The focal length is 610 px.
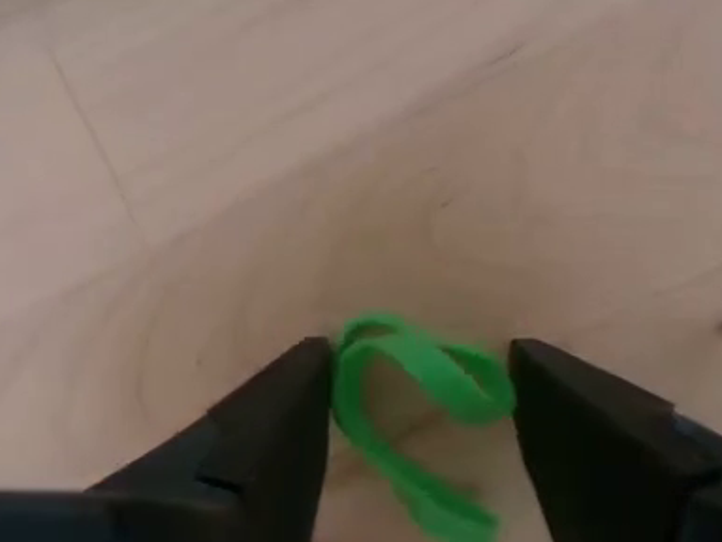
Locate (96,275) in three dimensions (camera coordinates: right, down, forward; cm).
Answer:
(-4.7, 0.1, 10.8)

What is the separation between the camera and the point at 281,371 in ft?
0.292

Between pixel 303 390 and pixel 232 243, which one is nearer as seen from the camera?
pixel 303 390

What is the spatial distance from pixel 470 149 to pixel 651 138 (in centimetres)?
3.2

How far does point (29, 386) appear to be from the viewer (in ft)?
0.360

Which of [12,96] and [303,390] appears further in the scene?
[12,96]

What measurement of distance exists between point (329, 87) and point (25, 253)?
0.062m

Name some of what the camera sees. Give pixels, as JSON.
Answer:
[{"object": "single green band", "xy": [405, 401]}]

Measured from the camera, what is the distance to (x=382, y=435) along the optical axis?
0.359 ft

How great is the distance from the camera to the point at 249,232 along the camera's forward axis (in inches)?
4.23

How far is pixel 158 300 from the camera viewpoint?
0.108 m

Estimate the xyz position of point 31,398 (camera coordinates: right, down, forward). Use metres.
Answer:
(-0.060, 0.023, 0.110)

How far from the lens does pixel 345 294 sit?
4.25 inches

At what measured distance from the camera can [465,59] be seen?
0.105m

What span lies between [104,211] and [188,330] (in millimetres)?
26

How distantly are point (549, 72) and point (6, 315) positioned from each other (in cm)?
10.5

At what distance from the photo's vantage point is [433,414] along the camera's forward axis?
10.9 cm
